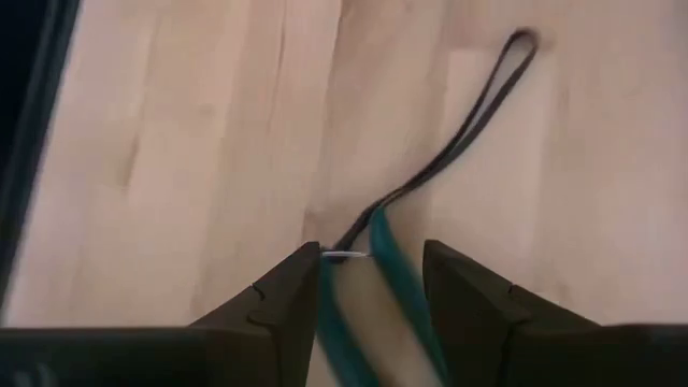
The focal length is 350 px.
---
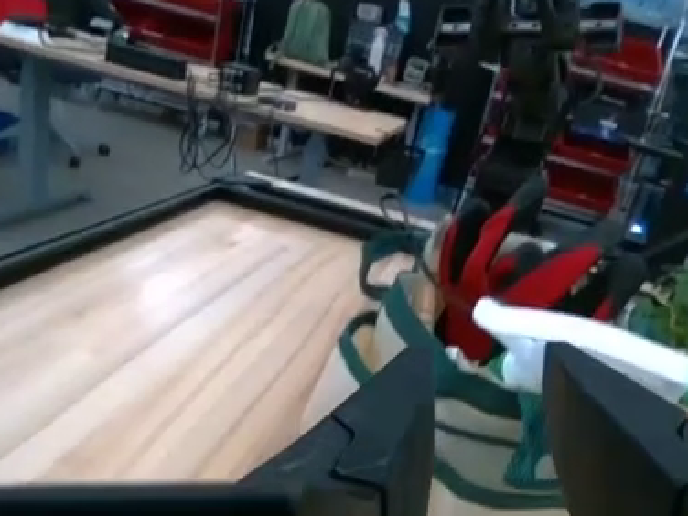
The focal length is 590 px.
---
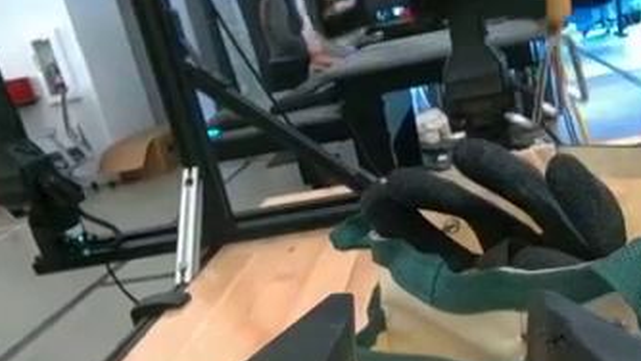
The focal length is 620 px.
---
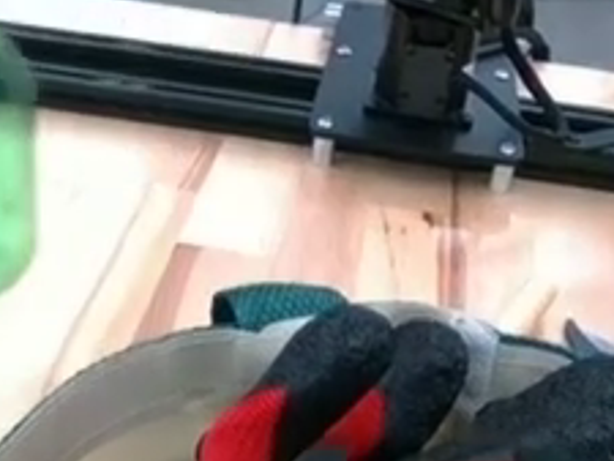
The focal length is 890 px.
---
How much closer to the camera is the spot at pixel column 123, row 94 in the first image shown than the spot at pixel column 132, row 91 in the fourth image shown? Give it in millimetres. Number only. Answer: 372
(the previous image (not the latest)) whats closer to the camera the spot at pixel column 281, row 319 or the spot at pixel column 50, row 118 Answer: spot at pixel column 281, row 319
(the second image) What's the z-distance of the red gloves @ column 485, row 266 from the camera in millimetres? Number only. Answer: 316
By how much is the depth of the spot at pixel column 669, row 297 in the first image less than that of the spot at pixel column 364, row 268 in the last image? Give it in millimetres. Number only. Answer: 322
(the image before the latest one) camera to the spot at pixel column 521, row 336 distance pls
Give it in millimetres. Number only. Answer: 221
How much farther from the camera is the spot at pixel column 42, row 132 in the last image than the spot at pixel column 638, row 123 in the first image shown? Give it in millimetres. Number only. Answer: 400
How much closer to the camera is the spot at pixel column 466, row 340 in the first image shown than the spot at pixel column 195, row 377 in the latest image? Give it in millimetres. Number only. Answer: 93
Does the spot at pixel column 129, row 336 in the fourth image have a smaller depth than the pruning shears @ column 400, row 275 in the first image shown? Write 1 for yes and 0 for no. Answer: 0
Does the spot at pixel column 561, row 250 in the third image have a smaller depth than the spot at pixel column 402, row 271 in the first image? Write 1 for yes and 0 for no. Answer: 0
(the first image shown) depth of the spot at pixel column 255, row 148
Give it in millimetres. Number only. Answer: 160
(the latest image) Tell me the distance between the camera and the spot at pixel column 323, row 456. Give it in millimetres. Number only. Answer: 99
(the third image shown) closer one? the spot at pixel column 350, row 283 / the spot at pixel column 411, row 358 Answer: spot at pixel column 411, row 358
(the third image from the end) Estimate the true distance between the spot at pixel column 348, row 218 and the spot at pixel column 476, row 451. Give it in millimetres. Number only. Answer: 598
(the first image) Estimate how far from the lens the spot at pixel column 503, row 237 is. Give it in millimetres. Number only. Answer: 135
